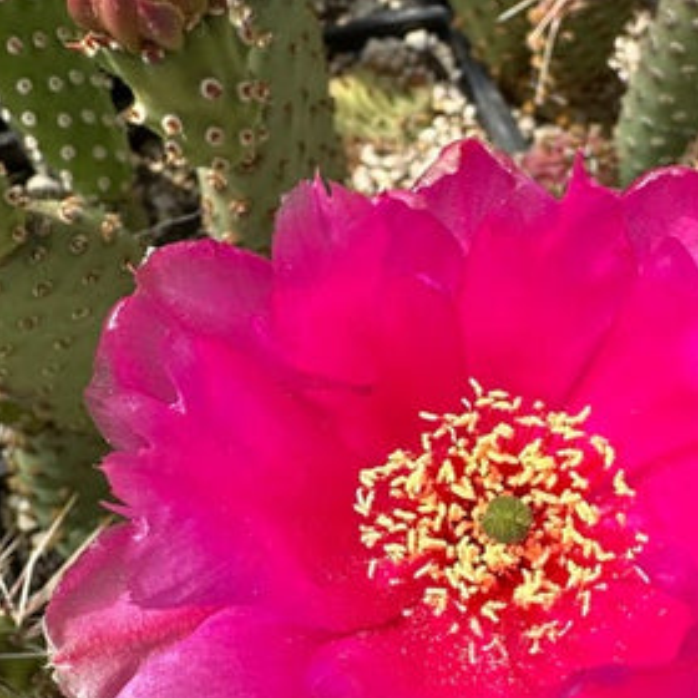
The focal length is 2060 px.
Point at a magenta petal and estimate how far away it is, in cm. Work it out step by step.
Location: (250, 454)
Endpoints: (165, 250), (260, 587)
Apparent size = √((260 − 165)² + (587 − 250)²) = 350 px
True size ≈ 3.5 cm
Distance from the camera = focal length × true size / apparent size = 2060 × 3.5 / 350 = 20.6 cm
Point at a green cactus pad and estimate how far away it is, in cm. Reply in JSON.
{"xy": [245, 103], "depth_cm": 25.2}
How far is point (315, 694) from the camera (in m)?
0.20
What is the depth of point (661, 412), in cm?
21.6
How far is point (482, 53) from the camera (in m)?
0.37
